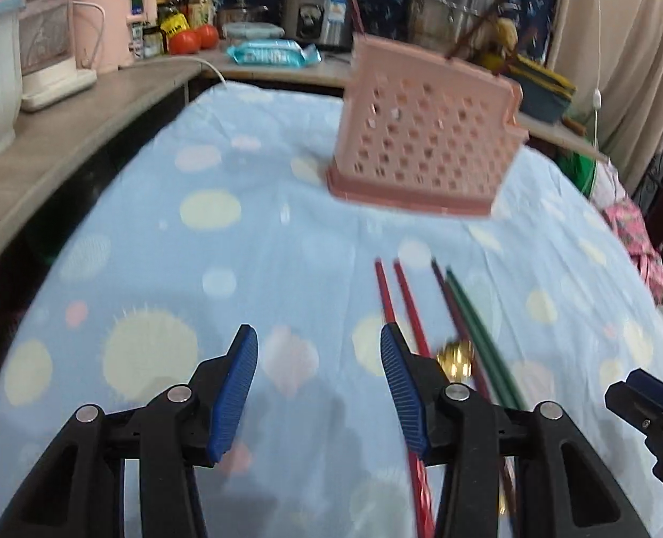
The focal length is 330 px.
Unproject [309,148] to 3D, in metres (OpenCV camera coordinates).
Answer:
(-0.024, -0.138, 0.358)

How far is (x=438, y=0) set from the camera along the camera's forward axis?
0.586 metres

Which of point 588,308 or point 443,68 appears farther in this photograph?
point 588,308

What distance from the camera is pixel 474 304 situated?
23.8 cm

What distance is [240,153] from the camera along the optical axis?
1.052ft

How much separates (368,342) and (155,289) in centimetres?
14.4

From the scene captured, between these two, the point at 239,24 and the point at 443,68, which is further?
the point at 239,24

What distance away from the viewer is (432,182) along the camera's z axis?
11.47 inches

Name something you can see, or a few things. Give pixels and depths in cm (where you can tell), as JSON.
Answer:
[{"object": "wooden counter", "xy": [50, 123], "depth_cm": 26.5}, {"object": "blender", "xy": [45, 49]}, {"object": "pink kettle", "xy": [114, 11], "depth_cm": 35.7}]

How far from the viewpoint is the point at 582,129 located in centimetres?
72.8

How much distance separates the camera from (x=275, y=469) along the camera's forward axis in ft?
0.458

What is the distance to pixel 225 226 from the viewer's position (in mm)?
248

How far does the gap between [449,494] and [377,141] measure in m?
0.260

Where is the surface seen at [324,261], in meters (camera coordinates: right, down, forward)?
(-0.005, -0.006, 0.243)

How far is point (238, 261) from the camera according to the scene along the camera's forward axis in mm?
228

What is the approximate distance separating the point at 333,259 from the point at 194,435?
0.189 m

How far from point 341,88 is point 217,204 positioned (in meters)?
0.455

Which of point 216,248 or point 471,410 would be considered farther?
point 216,248
